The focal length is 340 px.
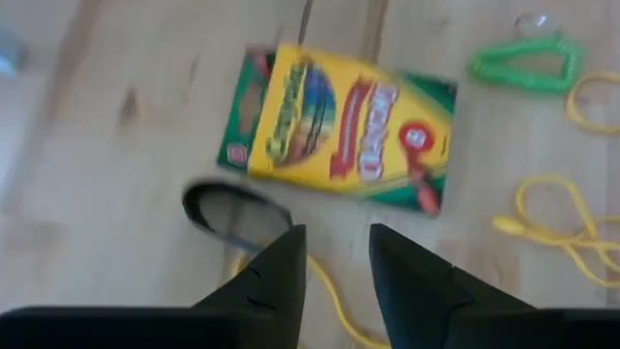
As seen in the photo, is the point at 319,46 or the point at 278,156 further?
the point at 319,46

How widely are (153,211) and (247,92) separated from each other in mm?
78

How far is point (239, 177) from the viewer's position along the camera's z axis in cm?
17.2

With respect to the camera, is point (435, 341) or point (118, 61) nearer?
point (435, 341)

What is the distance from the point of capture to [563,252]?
0.549 feet

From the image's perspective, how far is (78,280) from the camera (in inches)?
6.23

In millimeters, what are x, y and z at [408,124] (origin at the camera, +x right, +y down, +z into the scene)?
(49, -25, 169)

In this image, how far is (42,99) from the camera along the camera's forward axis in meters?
0.178

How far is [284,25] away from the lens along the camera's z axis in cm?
19.2

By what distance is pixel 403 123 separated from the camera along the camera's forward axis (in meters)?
0.169

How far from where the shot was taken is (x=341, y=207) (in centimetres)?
17.0

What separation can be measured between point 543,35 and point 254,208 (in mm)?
193

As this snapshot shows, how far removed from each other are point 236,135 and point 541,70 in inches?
6.90

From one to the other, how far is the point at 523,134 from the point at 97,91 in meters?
0.232

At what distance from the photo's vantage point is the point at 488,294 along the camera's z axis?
0.206ft

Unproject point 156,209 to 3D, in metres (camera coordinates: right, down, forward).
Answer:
(-0.077, 0.017, 0.167)

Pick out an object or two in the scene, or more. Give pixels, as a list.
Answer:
- black ring (228, 208)
